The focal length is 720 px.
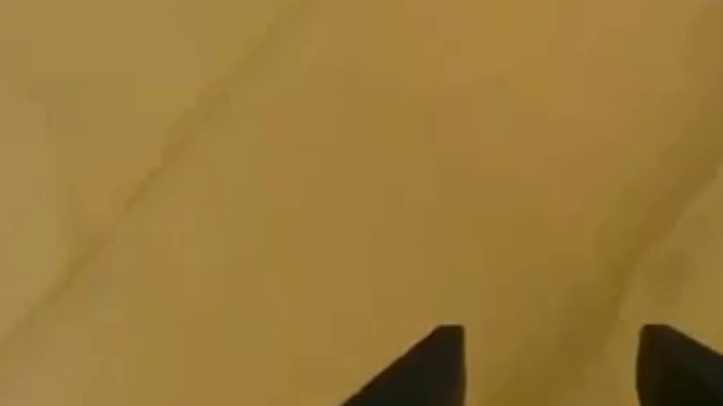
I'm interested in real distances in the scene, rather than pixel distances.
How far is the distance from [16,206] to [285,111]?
0.07m

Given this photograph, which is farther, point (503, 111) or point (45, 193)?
point (45, 193)

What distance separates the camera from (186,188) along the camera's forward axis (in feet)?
0.57

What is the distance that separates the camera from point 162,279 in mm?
170

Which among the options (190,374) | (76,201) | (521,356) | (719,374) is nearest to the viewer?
(719,374)

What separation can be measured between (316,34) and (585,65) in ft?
0.21

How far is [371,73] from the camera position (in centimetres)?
16.7

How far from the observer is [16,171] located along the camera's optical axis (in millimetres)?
189

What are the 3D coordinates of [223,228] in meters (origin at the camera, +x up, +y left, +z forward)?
(-0.006, 0.030, 0.169)

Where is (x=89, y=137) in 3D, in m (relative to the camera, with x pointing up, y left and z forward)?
(0.016, 0.065, 0.188)

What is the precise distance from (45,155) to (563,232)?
5.00 inches

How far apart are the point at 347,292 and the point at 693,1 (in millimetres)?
99

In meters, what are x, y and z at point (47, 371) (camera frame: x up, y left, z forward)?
(-0.038, 0.069, 0.173)

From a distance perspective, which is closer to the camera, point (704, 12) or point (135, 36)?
point (704, 12)

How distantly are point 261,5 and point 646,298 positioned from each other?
114mm

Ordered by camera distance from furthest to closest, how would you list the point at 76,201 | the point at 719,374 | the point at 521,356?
the point at 76,201 → the point at 521,356 → the point at 719,374

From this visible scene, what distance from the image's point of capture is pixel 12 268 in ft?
0.59

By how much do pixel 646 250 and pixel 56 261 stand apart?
0.14 m

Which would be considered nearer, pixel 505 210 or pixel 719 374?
pixel 719 374

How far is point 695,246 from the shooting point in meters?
0.13

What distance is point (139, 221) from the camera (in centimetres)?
17.6

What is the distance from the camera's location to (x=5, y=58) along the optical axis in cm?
20.1

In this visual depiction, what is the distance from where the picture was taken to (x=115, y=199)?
0.593 ft
